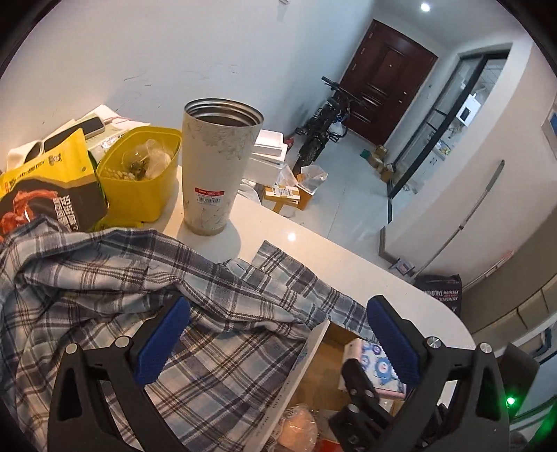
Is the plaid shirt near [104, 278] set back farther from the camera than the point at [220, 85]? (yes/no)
No
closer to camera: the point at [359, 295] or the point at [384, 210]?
The point at [359, 295]
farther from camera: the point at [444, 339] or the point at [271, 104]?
The point at [271, 104]
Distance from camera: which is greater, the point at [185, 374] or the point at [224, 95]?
The point at [224, 95]
